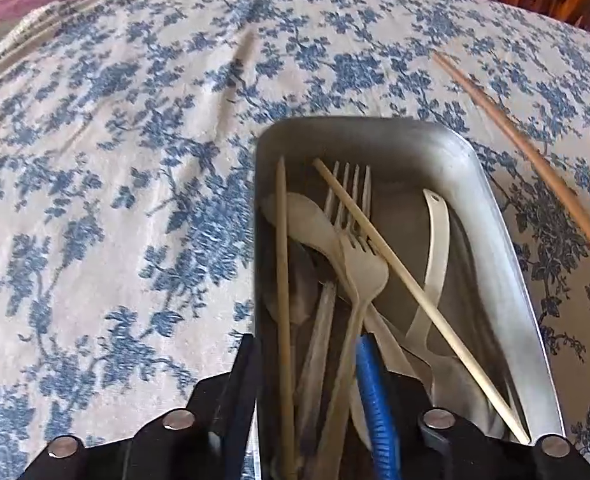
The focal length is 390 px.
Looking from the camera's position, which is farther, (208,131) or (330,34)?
(330,34)

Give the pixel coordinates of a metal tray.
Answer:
[482, 224]

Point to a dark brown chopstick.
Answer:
(553, 183)

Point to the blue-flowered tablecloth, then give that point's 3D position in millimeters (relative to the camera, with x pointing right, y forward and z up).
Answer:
(55,229), at (-161, 227, 8)

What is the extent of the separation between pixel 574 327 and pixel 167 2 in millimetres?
549

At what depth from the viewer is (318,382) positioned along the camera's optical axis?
18.0 cm

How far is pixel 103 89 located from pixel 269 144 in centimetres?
21.1

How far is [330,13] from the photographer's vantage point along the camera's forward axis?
1.323ft

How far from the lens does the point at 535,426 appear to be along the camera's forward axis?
0.14 metres

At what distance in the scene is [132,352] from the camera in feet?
0.61

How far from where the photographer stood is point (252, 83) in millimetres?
314

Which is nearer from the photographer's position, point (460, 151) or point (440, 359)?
point (440, 359)

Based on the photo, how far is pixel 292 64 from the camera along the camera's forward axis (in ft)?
1.09

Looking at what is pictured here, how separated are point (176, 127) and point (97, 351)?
174 mm

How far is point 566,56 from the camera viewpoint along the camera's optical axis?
416 mm

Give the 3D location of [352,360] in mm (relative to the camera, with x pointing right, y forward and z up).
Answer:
(26, 174, -56)

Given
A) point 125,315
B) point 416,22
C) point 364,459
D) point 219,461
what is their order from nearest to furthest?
point 219,461 < point 364,459 < point 125,315 < point 416,22

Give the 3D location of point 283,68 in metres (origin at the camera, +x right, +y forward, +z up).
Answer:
(-0.011, 0.328, 0.153)

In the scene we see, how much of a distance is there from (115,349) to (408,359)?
5.87 inches

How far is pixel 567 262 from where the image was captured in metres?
0.23
